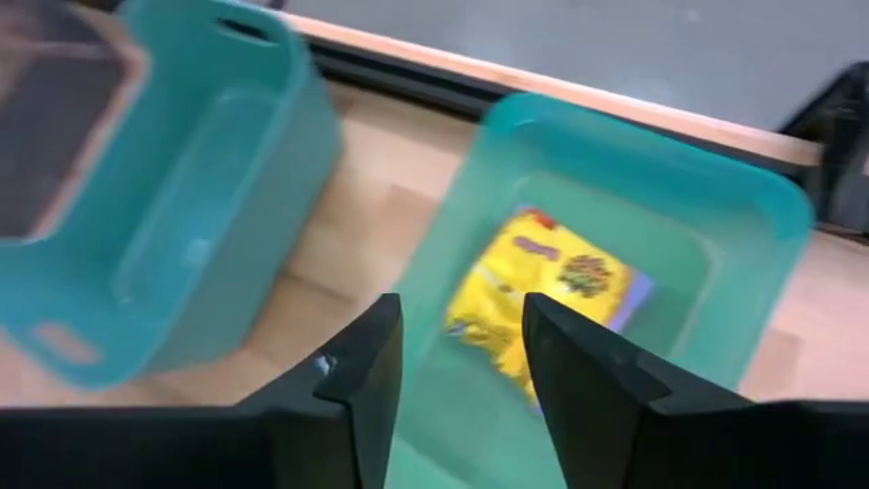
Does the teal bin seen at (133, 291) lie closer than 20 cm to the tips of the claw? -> No
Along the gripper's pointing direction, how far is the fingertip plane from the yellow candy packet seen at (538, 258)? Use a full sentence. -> The gripper's remaining advance to be level with the yellow candy packet seen at (538, 258) is 10.9 cm.
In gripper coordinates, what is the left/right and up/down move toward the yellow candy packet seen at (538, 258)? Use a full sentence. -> The gripper should go 4.2 cm to the right and 3.0 cm down.
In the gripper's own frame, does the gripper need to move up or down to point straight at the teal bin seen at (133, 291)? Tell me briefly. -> It's down.
